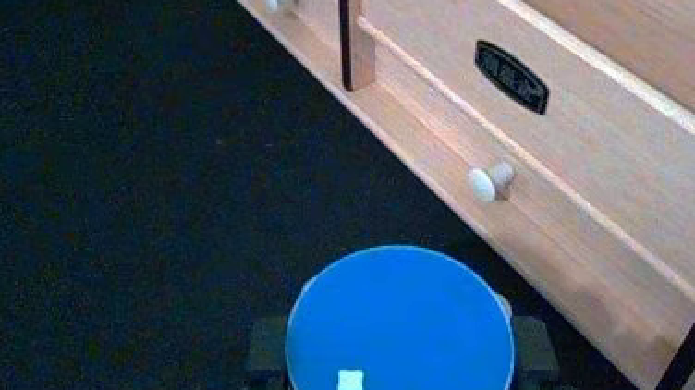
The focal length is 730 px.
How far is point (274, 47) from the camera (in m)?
0.338
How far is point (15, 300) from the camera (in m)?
0.243
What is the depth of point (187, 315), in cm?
23.9
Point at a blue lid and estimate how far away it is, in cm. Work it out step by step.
Location: (400, 337)
Edge pixels: (287, 350), (512, 350)
Span in pixels = 512 - 287 = 225 px
Physical span ≈ 4.4 cm
Distance from the camera = focal length × physical span / span in pixels = 730 × 4.4 / 225 = 14.3 cm
